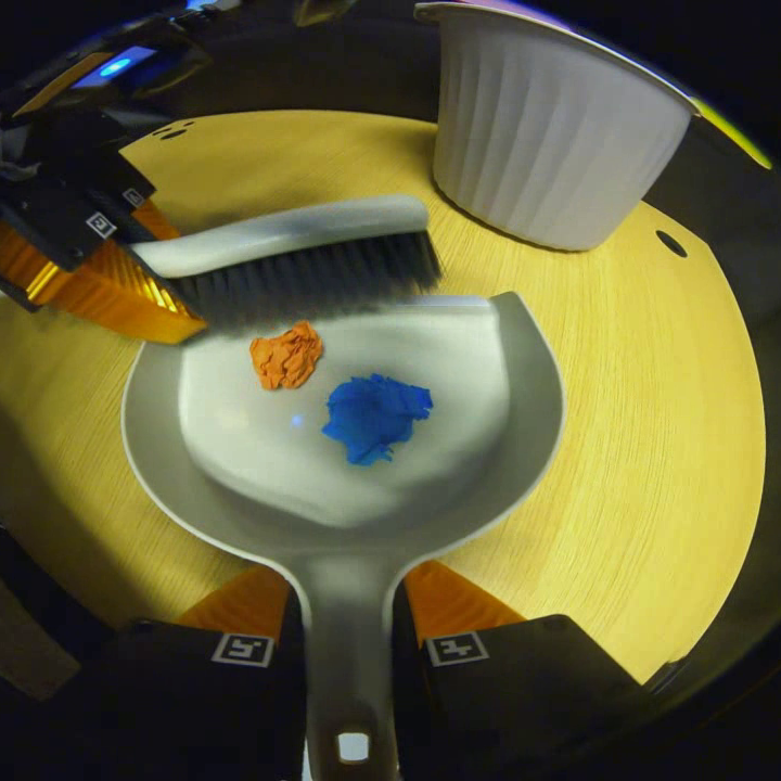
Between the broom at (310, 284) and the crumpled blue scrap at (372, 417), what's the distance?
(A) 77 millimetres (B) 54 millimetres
(A)
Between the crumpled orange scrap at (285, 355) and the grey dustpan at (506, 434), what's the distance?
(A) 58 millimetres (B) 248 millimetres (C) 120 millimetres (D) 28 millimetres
(C)
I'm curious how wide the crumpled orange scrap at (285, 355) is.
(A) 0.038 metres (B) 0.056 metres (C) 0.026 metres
(A)
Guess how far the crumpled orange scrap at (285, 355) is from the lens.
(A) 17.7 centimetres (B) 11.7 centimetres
(A)
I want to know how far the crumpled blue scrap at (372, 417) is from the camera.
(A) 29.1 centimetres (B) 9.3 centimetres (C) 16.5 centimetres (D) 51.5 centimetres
(C)
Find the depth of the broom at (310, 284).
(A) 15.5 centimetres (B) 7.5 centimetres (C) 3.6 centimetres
(A)
